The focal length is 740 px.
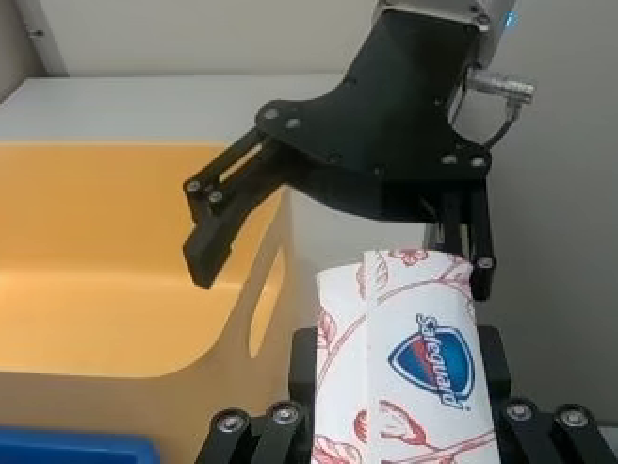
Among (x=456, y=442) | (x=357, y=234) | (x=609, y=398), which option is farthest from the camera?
(x=609, y=398)

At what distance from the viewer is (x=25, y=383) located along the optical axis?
36.3cm

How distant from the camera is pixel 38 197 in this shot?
517 mm

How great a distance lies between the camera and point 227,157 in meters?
0.273

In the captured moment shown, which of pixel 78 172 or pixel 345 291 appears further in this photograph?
pixel 78 172

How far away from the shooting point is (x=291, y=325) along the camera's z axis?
51.1 cm

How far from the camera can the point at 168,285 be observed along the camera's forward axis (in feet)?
1.755

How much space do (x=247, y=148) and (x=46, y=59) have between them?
2.279 feet

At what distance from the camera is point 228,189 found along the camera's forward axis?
0.859 ft

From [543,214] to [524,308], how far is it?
17.0cm

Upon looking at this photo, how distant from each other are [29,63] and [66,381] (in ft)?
2.113

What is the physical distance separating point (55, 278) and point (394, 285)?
45.3cm

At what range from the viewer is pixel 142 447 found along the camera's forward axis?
14.52 inches

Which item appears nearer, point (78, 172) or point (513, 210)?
point (78, 172)

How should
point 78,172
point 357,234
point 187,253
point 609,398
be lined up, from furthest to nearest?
point 609,398, point 357,234, point 78,172, point 187,253

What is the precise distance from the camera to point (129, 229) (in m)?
0.517

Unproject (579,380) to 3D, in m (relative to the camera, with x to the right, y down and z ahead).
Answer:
(0.411, 0.225, 1.089)

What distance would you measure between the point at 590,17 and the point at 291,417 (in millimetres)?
697

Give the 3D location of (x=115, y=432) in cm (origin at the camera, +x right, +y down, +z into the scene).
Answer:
(-9.6, 10.1, 37.6)

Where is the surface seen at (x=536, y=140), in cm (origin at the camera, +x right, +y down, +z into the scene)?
(26.0, -10.4, 83.4)

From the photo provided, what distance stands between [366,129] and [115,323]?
309 mm

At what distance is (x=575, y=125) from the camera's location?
811 mm

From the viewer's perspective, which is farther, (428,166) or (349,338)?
(428,166)
